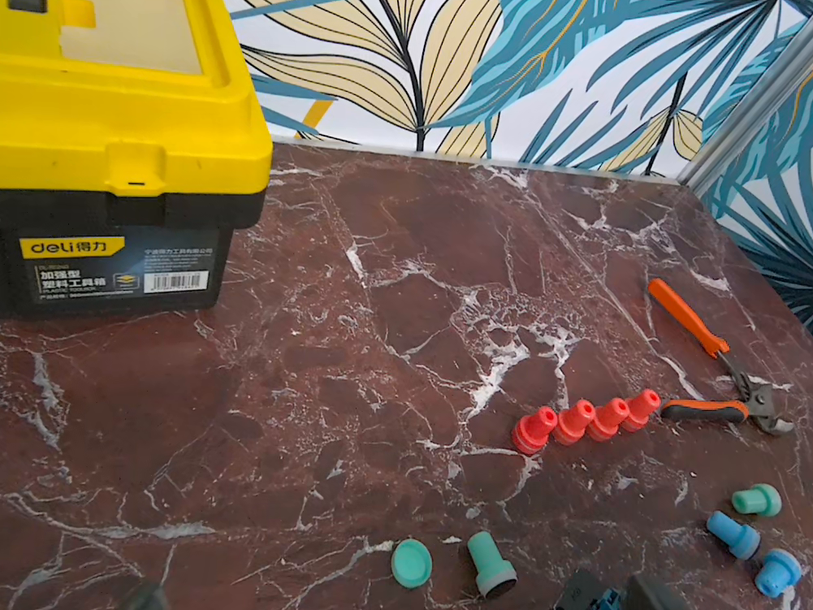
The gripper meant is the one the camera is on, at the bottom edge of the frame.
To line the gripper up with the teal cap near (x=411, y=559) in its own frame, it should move 0.01 m to the right and 0.22 m down.
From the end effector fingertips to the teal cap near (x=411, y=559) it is 0.29 m.
